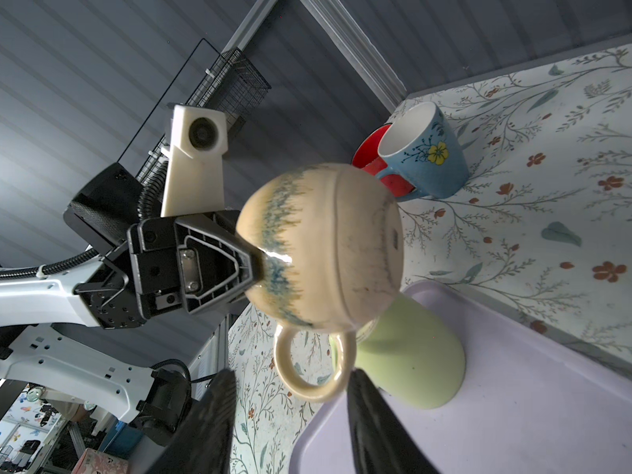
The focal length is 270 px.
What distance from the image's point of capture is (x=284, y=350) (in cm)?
17.0

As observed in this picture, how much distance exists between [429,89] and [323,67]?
0.845ft

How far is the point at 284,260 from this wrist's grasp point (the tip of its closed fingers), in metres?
0.055

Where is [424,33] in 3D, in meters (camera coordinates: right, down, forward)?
(0.206, -0.368, 0.527)

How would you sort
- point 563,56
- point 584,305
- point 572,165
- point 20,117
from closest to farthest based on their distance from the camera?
point 584,305 → point 572,165 → point 563,56 → point 20,117

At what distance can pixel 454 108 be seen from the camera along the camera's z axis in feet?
1.574

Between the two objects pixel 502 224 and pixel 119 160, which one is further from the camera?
pixel 119 160

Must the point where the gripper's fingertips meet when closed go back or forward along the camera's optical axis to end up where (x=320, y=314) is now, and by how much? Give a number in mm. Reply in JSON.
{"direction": "forward", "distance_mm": 43}

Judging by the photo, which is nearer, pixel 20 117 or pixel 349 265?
pixel 349 265

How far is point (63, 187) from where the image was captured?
54.9 cm

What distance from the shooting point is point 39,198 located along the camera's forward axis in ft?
1.773

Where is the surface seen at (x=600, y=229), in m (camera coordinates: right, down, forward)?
(0.228, -0.006, 0.238)

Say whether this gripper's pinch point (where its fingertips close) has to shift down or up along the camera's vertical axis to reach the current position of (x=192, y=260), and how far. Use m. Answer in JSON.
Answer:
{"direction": "up", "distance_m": 0.033}

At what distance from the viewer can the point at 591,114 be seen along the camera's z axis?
0.296 m

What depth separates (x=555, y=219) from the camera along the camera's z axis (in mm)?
265

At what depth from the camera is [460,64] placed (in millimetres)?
532

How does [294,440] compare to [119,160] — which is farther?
[119,160]

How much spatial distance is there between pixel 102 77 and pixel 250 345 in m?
0.620

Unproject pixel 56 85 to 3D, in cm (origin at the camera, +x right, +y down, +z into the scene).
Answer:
(-54.0, -29.6, 49.5)

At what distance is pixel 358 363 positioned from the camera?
0.737 feet

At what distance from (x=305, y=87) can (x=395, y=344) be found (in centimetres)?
62.0

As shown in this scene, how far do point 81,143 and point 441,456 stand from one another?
780 millimetres

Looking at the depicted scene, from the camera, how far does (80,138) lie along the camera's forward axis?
534 mm

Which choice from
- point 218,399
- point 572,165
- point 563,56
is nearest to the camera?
point 218,399

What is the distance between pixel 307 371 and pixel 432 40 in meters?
0.603

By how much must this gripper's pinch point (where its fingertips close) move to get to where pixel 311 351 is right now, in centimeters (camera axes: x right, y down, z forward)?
(0.1, 11.5, 31.5)

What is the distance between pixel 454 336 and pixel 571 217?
14.2 centimetres
